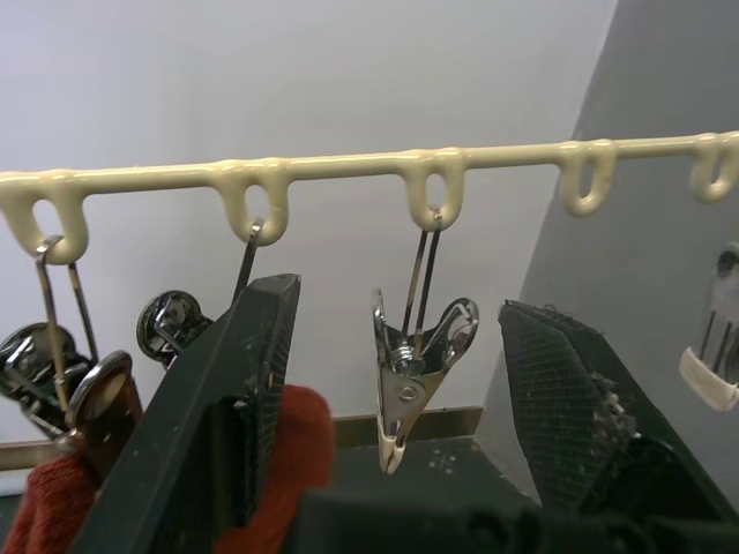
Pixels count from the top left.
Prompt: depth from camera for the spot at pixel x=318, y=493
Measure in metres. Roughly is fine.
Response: 0.06

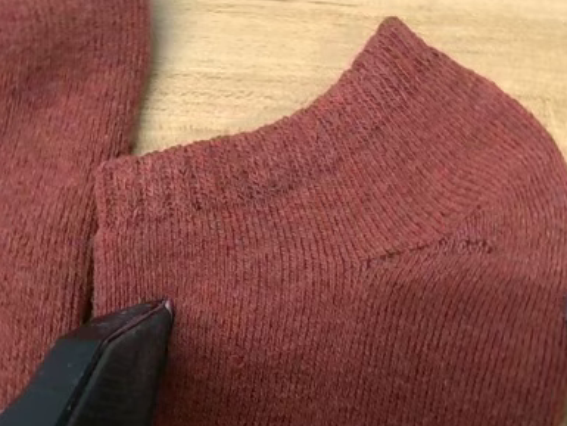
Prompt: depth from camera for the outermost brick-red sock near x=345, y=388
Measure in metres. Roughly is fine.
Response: 0.09

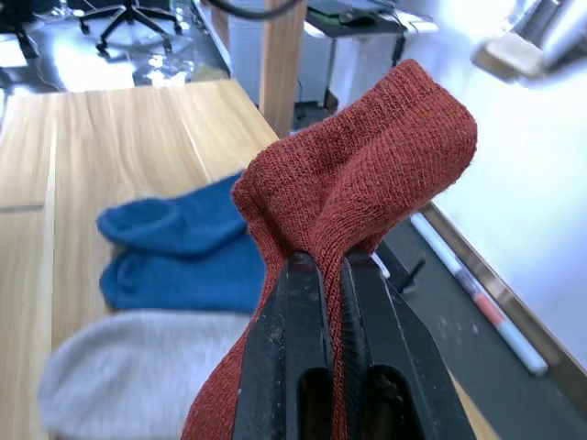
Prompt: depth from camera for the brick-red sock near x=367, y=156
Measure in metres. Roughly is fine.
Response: 0.10

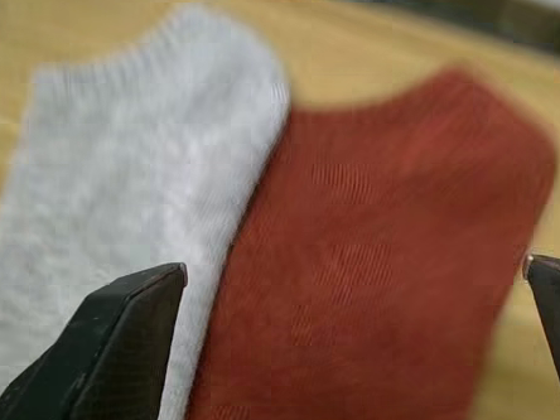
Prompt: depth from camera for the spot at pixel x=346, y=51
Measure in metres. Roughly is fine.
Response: 0.20

